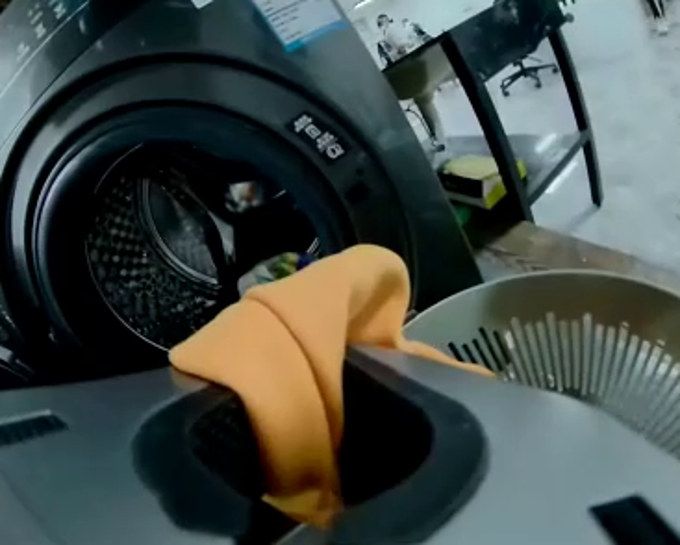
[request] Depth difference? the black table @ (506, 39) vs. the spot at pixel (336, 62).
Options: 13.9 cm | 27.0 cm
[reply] 27.0 cm
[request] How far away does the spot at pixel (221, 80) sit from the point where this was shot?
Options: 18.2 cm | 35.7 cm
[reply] 18.2 cm
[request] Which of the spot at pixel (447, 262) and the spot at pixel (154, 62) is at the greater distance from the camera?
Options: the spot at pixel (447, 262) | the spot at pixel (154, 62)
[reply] the spot at pixel (447, 262)
